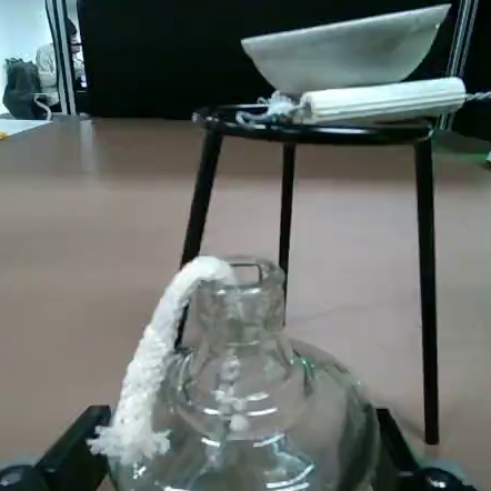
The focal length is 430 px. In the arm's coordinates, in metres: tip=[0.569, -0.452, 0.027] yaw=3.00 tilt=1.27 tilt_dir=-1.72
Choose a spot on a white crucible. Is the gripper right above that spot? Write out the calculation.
White crucible: at (346, 50)
Where the gripper would land: (241, 412)
Error right in the image ≈ 0.028 m
Error up in the image ≈ 0.015 m
Image right, in the arm's axes = (cos(yaw), sin(yaw)) = (cos(3.00), sin(3.00)) = (-0.990, 0.141)
Image up, in the arm's axes = (-sin(yaw), cos(yaw)) = (-0.141, -0.990)
Move = error right × image right + error up × image up = 0.028 × (-0.990, 0.141) + 0.015 × (-0.141, -0.990) = (-0.030, -0.011) m
Goal = tip + move = (0.569, -0.452) + (-0.030, -0.011) = (0.539, -0.463) m
Distance to move = √((-0.030)² + (-0.011)²) = 0.032 m
Lined up (within 0.02 m)? 0.032 ≥ 0.02, so no
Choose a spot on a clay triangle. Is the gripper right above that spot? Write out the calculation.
Clay triangle: at (383, 98)
Where the gripper would land: (241, 412)
Error right in the image ≈ 0.041 m
Error up in the image ≈ 0.018 m
Image right, in the arm's axes = (cos(yaw), sin(yaw)) = (cos(3.00), sin(3.00)) = (-0.990, 0.141)
Image up, in the arm's axes = (-sin(yaw), cos(yaw)) = (-0.141, -0.990)
Move = error right × image right + error up × image up = 0.041 × (-0.990, 0.141) + 0.018 × (-0.141, -0.990) = (-0.043, -0.012) m
Goal = tip + move = (0.569, -0.452) + (-0.043, -0.012) = (0.526, -0.464) m
Distance to move = √((-0.043)² + (-0.012)²) = 0.045 m
Lined up (within 0.02 m)? 0.045 ≥ 0.02, so no
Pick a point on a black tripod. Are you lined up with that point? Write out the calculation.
Black tripod: at (427, 278)
Where the gripper would land: (241, 412)
Error right in the image ≈ 0.066 m
Error up in the image ≈ 0.023 m
Image right, in the arm's axes = (cos(yaw), sin(yaw)) = (cos(3.00), sin(3.00)) = (-0.990, 0.141)
Image up, in the arm's axes = (-sin(yaw), cos(yaw)) = (-0.141, -0.990)
Move = error right × image right + error up × image up = 0.066 × (-0.990, 0.141) + 0.023 × (-0.141, -0.990) = (-0.069, -0.013) m
Goal = tip + move = (0.569, -0.452) + (-0.069, -0.013) = (0.500, -0.465) m
Distance to move = √((-0.069)² + (-0.013)²) = 0.070 m
Lined up (within 0.02 m)? 0.070 ≥ 0.02, so no
